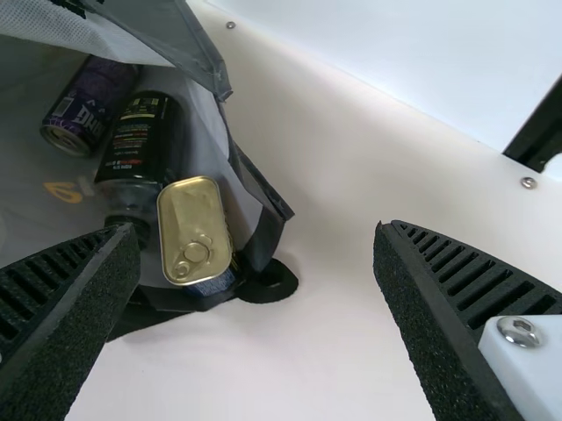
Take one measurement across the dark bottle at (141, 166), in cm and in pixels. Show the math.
True size: about 6.9 cm
Edges: (104, 151), (174, 179)
Apparent size = sqrt((174 - 104)^2 + (179 - 151)^2) = 75 px
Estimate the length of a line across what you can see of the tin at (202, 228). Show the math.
True size: about 5.6 cm
Edges: (160, 238), (226, 223)
Apparent size = sqrt((226 - 160)^2 + (238 - 223)^2) = 68 px
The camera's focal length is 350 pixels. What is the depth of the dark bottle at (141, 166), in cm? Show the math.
Depth = focal length * true size / apparent size = 350 * 6.9 / 75 = 32.2 cm
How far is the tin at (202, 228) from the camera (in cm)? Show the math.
Depth = focal length * true size / apparent size = 350 * 5.6 / 68 = 28.8 cm
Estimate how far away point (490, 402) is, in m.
0.05
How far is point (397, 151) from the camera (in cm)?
37.0
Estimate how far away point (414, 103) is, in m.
0.39
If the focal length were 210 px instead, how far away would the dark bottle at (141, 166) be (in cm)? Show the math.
Depth = focal length * true size / apparent size = 210 * 6.9 / 75 = 19.3 cm
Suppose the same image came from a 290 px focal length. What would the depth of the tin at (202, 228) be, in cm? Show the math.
Depth = focal length * true size / apparent size = 290 * 5.6 / 68 = 23.9 cm
